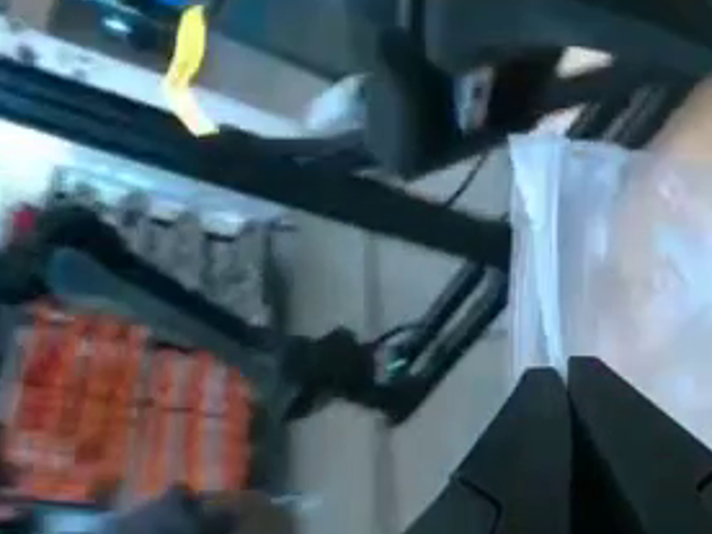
Camera-to-point column 594, row 517 range? Roughly is fine.
8 cm
Quick one: depth of point column 81, row 91? Roughly is fine.
63 cm
Tell me how far it is between point column 635, row 473 and point column 393, row 19. Roughly is fine.
17 cm
From the camera, how far is point column 635, row 473? Roughly is fine.
7 cm
How far do you reckon point column 594, row 517 is from point column 295, row 163? Roughly is fine.
58 cm
Say which is more distant from the camera: point column 669, row 11 or point column 295, row 163.
Point column 295, row 163
How far from the camera would you say point column 470, row 29 is? Roughly is fine.
20 cm
Camera distance of point column 393, row 19? Roughly is fine.
22 cm
